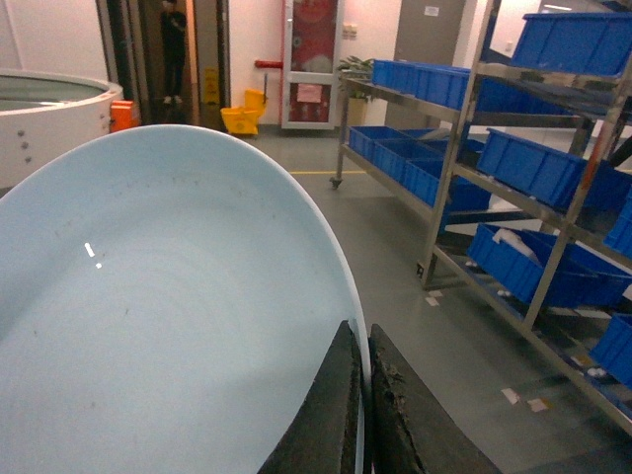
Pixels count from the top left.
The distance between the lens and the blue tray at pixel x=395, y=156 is 243 cm.
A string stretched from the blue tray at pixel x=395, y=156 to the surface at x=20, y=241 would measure 242 cm.
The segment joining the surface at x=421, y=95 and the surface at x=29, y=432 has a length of 227 cm.
